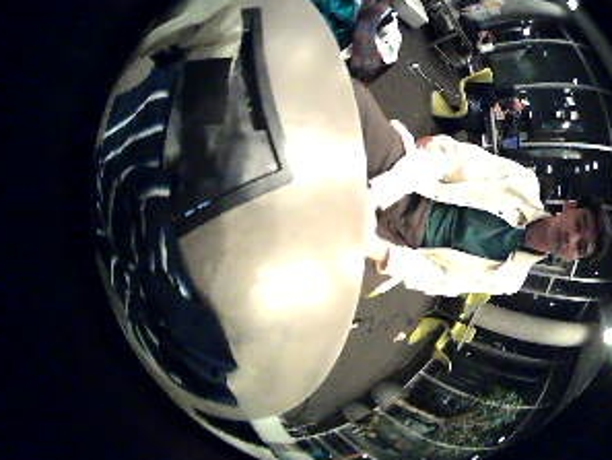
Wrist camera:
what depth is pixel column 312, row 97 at 0.12 m
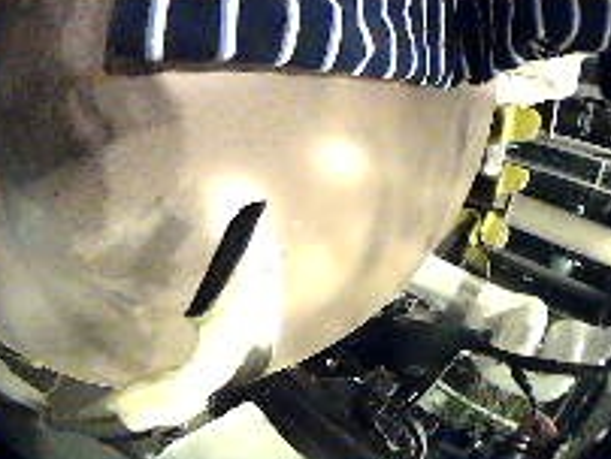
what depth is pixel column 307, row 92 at 0.11 m
